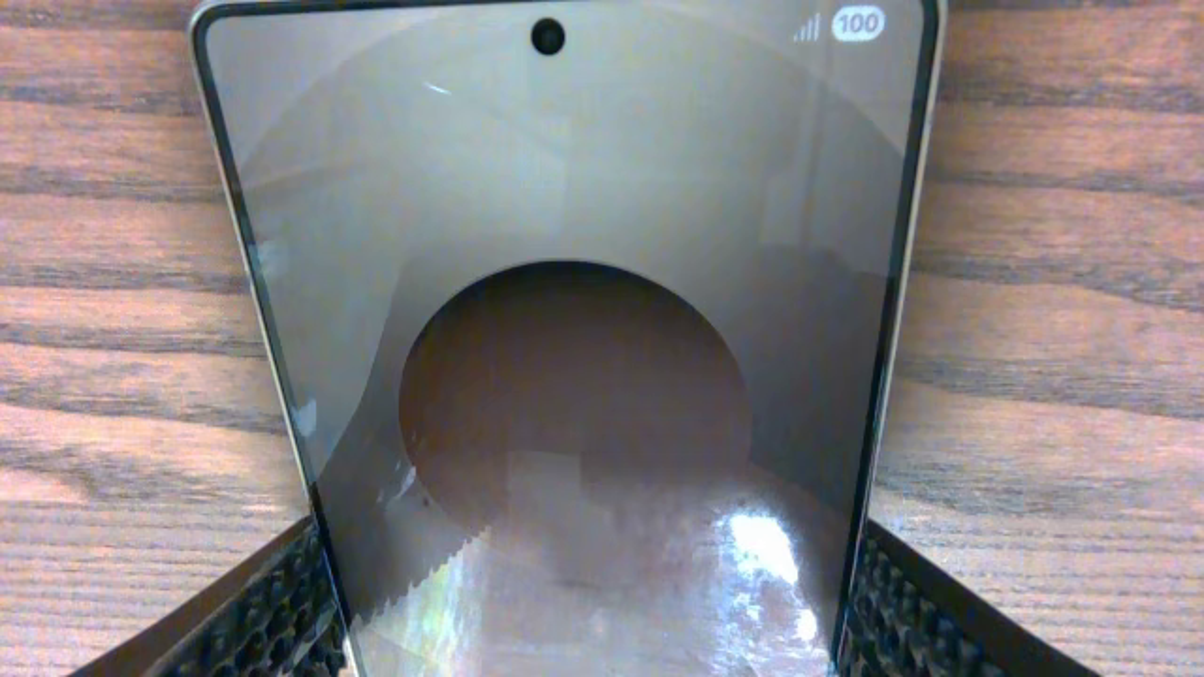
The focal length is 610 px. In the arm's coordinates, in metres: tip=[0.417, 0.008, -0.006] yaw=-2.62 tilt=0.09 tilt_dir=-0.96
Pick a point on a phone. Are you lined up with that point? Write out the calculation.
Phone: pixel (574, 196)
Spot straight below the gripper: (600, 555)
Error right in the image ~ -0.003 m
Error up in the image ~ 0.056 m
Image right, in the arm's axes = (cos(yaw), sin(yaw)) = (cos(-2.62), sin(-2.62)) = (-0.867, -0.498)
Image up, in the arm's axes = (-sin(yaw), cos(yaw)) = (0.498, -0.867)
Move = error right * image right + error up * image up = -0.003 * (-0.867, -0.498) + 0.056 * (0.498, -0.867) = (0.030, -0.047) m
Target = tip + move = (0.417, 0.008) + (0.030, -0.047) = (0.447, -0.039) m
Length of the move = sqrt(0.030**2 + (-0.047)**2) = 0.056 m
Lined up (within 0.02 m)? 0.056 >= 0.02, so no
